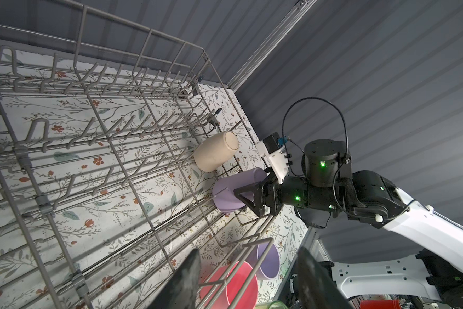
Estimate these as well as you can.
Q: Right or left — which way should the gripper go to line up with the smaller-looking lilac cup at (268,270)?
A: right
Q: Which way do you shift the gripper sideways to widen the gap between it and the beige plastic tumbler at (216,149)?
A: right
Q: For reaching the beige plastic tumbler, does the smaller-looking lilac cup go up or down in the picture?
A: up
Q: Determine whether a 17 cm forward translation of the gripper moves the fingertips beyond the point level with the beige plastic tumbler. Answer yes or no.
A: no
